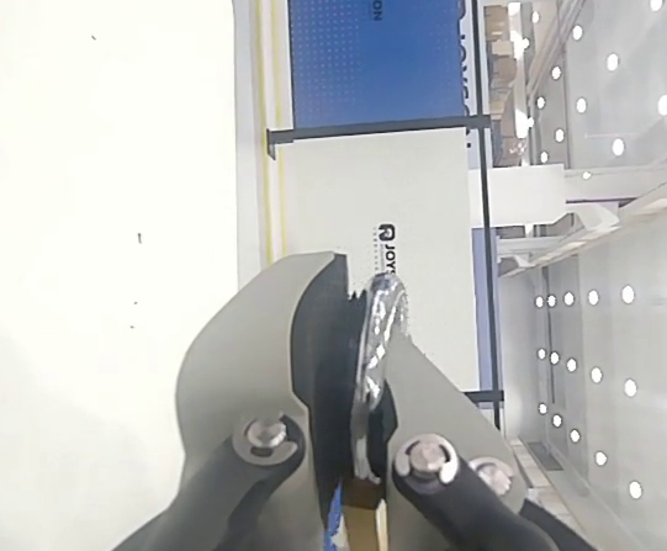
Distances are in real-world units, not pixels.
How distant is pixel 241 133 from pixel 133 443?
266.1 cm

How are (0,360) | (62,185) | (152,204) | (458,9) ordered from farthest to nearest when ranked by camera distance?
(458,9) > (152,204) > (62,185) > (0,360)

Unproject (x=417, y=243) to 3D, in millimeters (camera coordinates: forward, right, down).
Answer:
(3127, 445, -169)

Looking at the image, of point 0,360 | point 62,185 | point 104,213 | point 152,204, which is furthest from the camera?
point 152,204

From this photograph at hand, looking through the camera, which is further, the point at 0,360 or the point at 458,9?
the point at 458,9

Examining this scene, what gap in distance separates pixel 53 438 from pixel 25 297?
0.262 ft

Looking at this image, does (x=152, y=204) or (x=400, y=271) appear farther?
(x=400, y=271)

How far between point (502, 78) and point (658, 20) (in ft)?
6.710

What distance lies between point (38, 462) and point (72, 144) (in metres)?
0.177

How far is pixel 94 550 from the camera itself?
0.359 m

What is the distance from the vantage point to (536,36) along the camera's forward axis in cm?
691.4

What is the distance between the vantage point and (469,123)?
10.149 feet

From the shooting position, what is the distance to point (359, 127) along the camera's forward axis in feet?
10.476

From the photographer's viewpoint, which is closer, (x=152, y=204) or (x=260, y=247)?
(x=152, y=204)

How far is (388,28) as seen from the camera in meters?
3.178

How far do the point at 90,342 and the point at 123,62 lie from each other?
19.0cm

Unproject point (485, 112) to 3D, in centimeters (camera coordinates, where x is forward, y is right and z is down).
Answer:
(310.4, 79.7, -85.3)

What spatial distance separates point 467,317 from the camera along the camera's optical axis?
3072 millimetres

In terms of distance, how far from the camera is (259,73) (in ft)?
10.671

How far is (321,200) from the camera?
3229 millimetres

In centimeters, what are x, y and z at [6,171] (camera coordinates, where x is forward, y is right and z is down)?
(29.4, -15.7, -5.0)

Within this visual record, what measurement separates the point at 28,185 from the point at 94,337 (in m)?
0.101

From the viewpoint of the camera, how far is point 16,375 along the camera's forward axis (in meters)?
0.296
